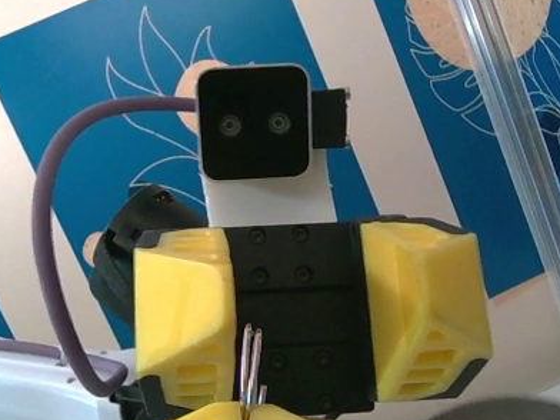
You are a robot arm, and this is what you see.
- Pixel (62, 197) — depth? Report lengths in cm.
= 73.7
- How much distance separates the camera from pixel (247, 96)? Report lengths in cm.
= 20.7
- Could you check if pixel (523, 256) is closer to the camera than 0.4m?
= No.
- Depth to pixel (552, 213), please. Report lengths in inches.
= 33.3
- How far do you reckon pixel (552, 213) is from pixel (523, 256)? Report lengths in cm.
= 7.5
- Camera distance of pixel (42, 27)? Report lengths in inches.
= 28.3
